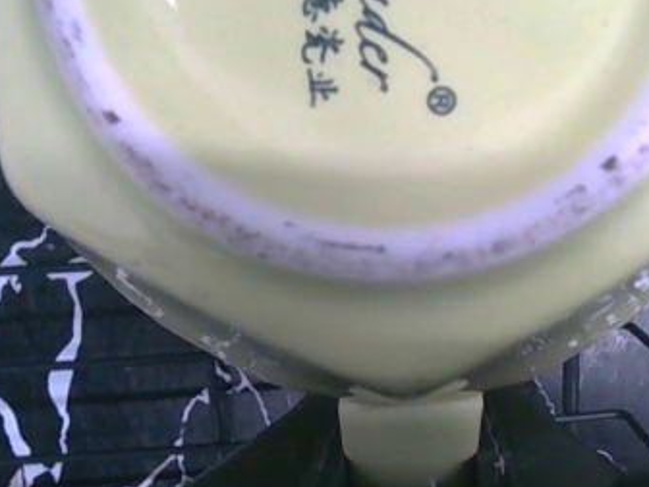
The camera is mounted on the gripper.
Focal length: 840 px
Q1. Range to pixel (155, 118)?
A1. 8.5 centimetres.

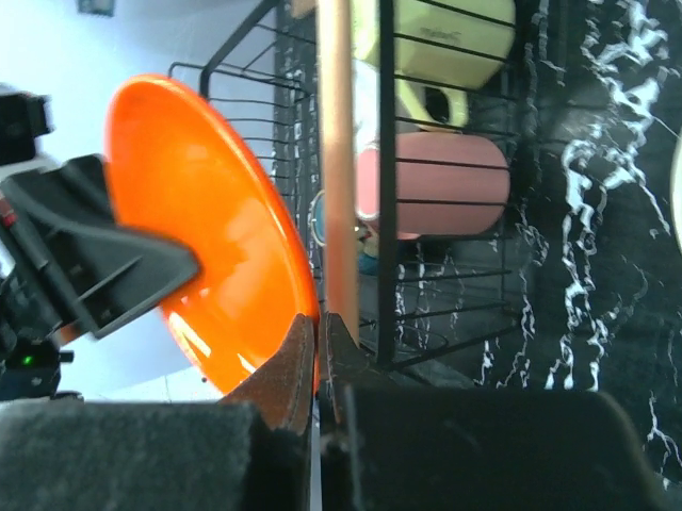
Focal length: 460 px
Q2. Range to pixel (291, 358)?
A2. 10.0 centimetres.

